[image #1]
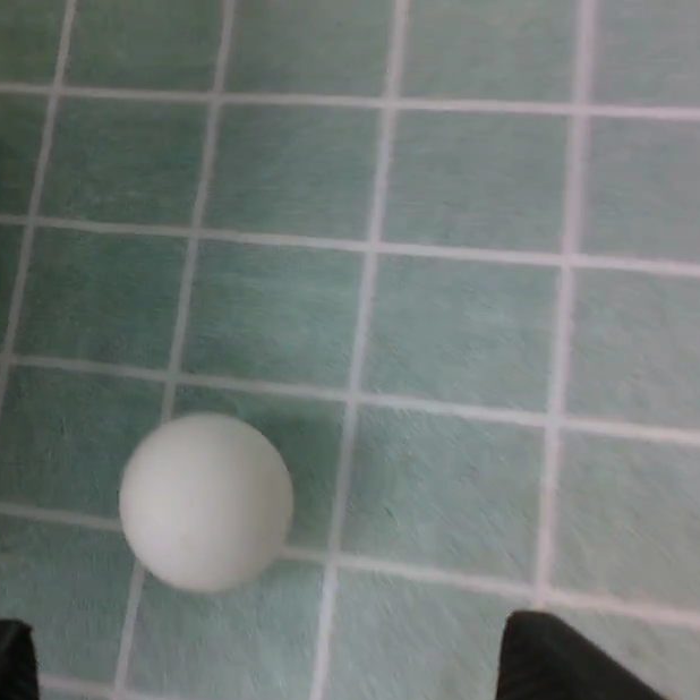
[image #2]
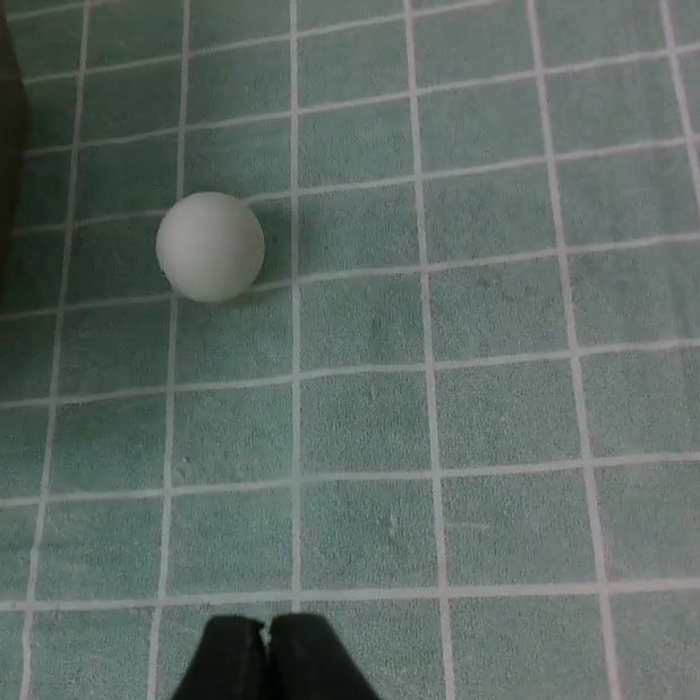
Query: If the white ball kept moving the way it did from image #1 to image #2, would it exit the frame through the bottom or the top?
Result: The top
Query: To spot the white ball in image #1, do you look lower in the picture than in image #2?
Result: Yes
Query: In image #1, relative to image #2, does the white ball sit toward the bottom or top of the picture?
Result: Bottom
